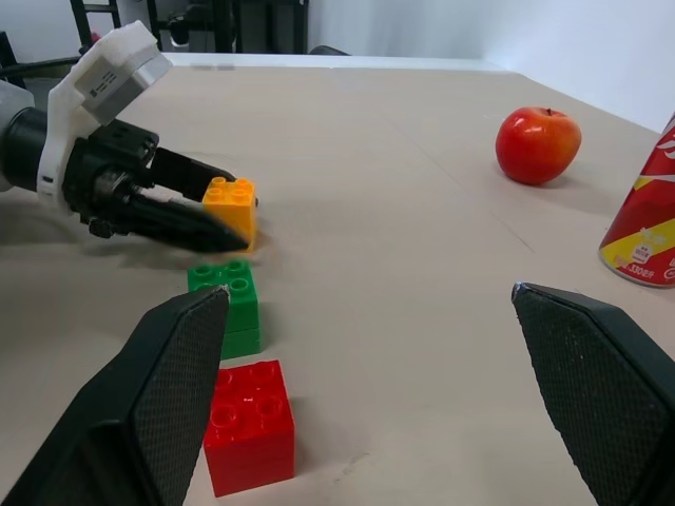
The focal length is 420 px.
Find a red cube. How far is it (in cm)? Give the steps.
Location: (249, 440)
Endpoints: (234, 368), (259, 485)
Size in the image = sqrt((259 - 234)^2 + (485 - 368)^2) = 120 px
Actual size: about 4.6 cm
Distance from the camera = focal length * actual size / size in the image = 420 * 4.6 / 120 = 16.1 cm
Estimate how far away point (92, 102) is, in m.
0.224
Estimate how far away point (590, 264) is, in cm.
30.4
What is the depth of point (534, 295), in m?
0.092
